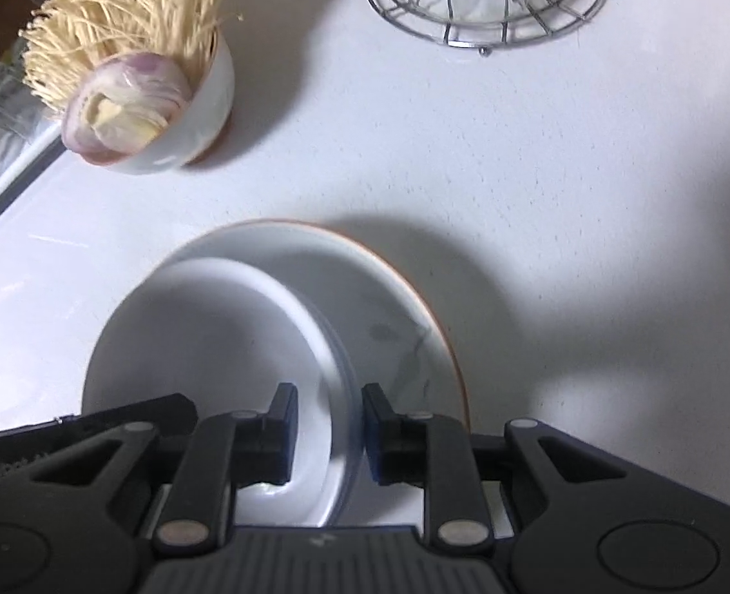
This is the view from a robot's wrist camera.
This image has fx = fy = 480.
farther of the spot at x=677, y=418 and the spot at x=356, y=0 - the spot at x=356, y=0
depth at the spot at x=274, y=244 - 0.196 metres
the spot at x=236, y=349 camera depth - 0.188 metres
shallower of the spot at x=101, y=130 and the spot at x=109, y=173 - the spot at x=101, y=130
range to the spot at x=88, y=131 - 0.218 metres
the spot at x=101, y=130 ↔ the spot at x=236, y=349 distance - 0.145 metres
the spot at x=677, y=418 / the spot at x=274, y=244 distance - 0.196 metres
